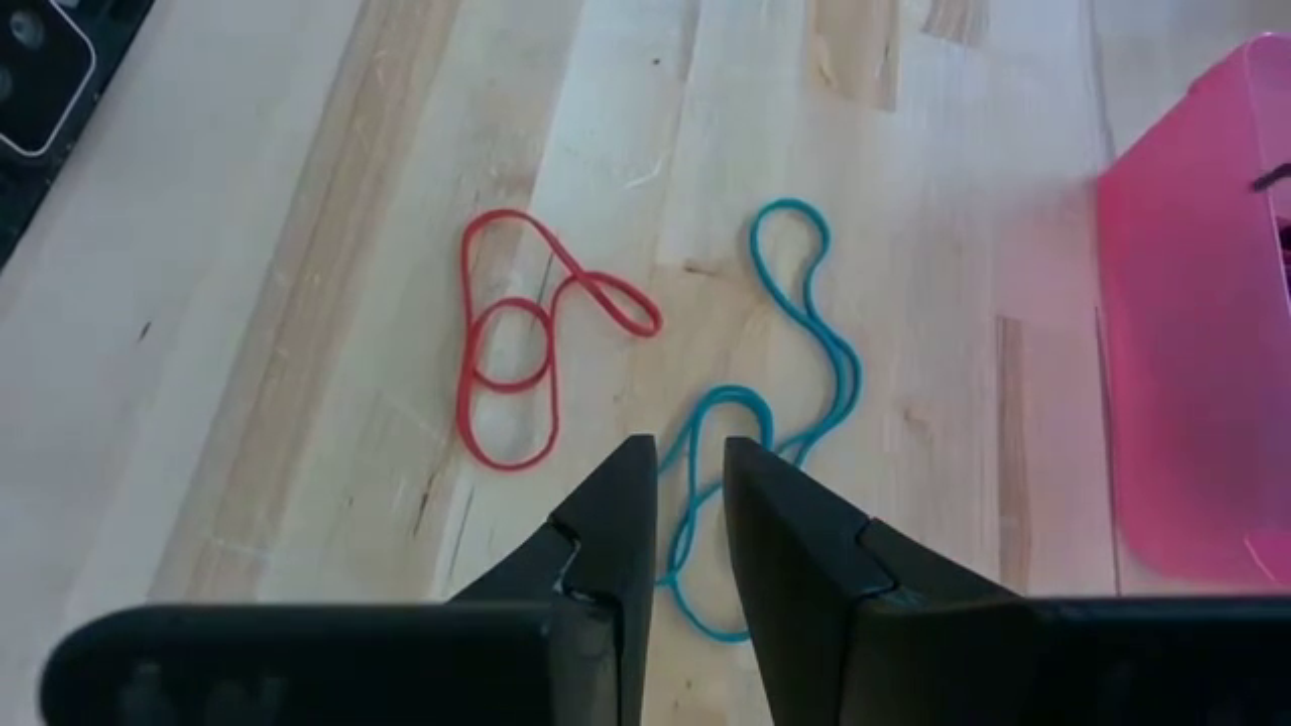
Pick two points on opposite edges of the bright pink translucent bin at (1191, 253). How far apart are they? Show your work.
Real span: about 17.2 cm
Edges: (1194, 83), (1194, 579)
Span in pixels = 579 - 83 = 496 px
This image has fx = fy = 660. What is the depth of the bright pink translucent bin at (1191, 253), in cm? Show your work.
Depth = focal length * real span / span in pixels = 660 * 17.2 / 496 = 22.9 cm
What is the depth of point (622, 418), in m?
0.208
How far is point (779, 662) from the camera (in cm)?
8.2
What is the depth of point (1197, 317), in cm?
21.1
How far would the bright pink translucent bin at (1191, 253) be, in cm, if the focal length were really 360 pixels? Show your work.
Depth = focal length * real span / span in pixels = 360 * 17.2 / 496 = 12.5 cm
